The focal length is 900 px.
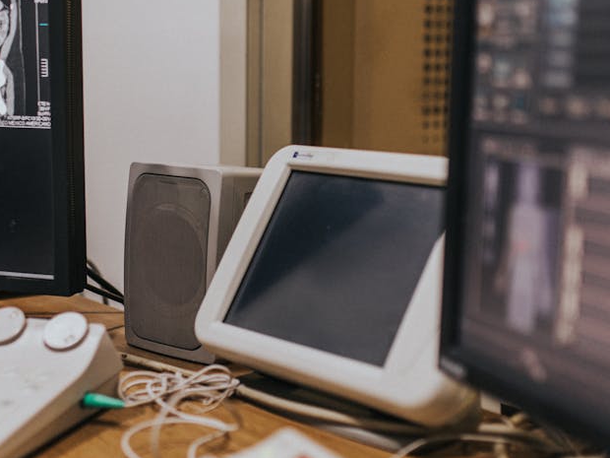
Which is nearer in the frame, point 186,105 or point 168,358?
point 168,358

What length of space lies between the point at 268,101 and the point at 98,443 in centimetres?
85

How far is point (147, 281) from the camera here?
104 cm

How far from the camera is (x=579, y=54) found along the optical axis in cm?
55

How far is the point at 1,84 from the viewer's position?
0.95 meters

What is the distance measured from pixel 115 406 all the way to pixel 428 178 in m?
0.35

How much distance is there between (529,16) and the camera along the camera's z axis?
58 cm

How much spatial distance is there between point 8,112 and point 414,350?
1.66ft

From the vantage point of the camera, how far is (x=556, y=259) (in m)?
0.57

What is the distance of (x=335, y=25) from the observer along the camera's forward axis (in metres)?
1.63

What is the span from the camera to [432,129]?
1879mm

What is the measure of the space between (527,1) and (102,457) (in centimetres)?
48

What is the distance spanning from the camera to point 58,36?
92 cm

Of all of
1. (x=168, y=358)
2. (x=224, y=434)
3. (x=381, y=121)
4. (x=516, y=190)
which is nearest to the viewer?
(x=516, y=190)

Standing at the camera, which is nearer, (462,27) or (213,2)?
(462,27)

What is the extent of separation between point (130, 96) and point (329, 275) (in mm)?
893

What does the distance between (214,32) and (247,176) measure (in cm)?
52

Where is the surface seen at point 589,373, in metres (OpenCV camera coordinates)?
(0.17, 0.09, 0.56)

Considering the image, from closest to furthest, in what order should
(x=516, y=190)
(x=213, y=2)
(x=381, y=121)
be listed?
(x=516, y=190) < (x=213, y=2) < (x=381, y=121)

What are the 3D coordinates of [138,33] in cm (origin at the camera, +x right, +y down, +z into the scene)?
(-30, -35, 160)

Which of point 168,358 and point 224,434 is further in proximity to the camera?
point 168,358

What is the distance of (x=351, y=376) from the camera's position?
30.6 inches

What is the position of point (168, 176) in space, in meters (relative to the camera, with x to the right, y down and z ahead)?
(-0.16, -0.06, 1.03)
